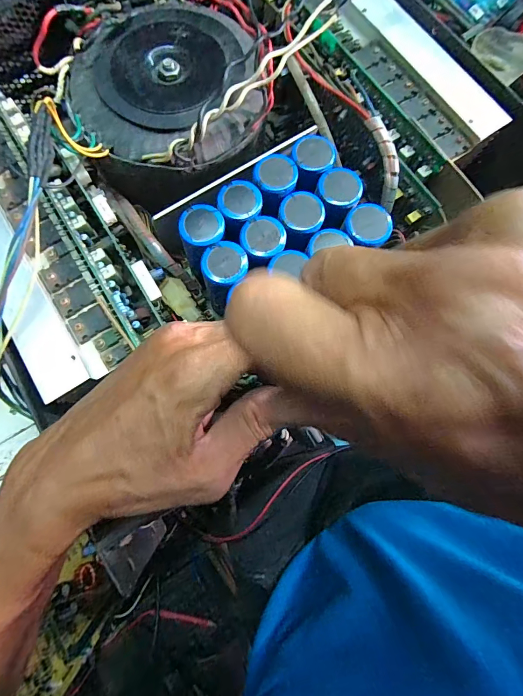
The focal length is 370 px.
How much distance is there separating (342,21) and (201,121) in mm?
178

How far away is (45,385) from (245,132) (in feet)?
0.825

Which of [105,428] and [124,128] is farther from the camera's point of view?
[124,128]

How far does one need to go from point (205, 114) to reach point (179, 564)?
709 millimetres

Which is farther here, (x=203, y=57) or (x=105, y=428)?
(x=203, y=57)

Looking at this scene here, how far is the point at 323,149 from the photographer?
0.929 feet

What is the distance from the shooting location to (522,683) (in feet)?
0.713

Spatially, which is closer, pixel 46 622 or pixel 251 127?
pixel 251 127

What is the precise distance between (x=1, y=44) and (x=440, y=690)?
0.587 meters

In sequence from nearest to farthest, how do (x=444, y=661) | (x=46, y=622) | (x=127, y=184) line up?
(x=444, y=661)
(x=127, y=184)
(x=46, y=622)

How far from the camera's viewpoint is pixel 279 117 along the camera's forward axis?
384 mm

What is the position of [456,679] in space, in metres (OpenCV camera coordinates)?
(0.104, 0.178, 0.229)

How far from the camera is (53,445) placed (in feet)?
0.613

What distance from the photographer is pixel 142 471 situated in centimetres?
17.6

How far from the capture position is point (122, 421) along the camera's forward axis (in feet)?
0.572

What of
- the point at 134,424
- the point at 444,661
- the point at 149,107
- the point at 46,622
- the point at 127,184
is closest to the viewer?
the point at 134,424

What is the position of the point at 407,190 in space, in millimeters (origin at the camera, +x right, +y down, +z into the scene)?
(118, -134, 306)

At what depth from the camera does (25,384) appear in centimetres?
23.7

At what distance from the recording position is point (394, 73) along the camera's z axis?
307 mm

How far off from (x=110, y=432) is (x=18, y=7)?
0.397 m

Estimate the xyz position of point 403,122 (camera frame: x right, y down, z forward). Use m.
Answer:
(0.115, -0.190, 0.300)

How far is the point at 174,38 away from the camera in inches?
11.65

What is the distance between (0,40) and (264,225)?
0.316 m
